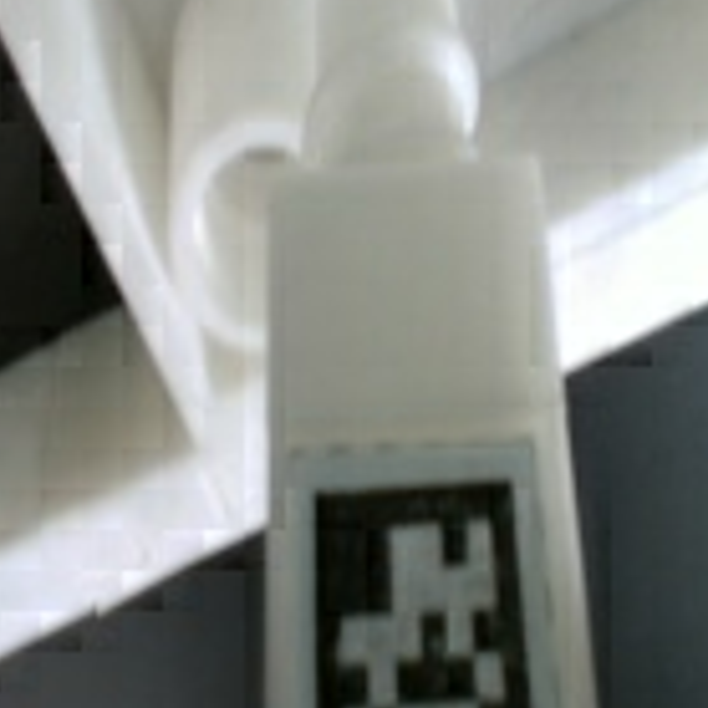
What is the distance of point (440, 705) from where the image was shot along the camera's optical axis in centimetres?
7.3

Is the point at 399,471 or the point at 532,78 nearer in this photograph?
the point at 399,471

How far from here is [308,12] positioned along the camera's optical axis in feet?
0.48

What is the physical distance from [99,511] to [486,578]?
11.7 centimetres

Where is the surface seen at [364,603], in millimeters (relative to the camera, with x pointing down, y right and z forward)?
(13, 1, 76)

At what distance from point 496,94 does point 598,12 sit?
2.2 cm

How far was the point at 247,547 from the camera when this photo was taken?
0.770 ft

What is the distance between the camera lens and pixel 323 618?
0.248ft

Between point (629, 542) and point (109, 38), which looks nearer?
point (109, 38)

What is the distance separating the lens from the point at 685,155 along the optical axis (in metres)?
0.14

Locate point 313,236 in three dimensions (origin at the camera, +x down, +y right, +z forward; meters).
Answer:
(-0.007, -0.004, 0.085)

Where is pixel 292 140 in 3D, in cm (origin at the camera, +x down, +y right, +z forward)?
(-2.0, -1.0, 13.5)

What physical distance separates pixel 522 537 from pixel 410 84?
33 millimetres

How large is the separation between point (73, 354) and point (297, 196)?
4.62 inches

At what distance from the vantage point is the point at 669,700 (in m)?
0.31

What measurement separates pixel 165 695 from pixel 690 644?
0.19 m

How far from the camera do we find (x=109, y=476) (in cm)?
17.2

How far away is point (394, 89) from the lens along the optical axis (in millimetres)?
93

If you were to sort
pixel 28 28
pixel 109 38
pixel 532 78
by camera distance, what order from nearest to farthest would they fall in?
1. pixel 28 28
2. pixel 109 38
3. pixel 532 78

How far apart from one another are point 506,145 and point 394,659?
0.10 m

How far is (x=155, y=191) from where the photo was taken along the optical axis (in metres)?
0.15

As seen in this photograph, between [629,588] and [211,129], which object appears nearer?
[211,129]

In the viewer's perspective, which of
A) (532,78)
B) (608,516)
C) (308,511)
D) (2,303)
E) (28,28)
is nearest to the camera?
(308,511)
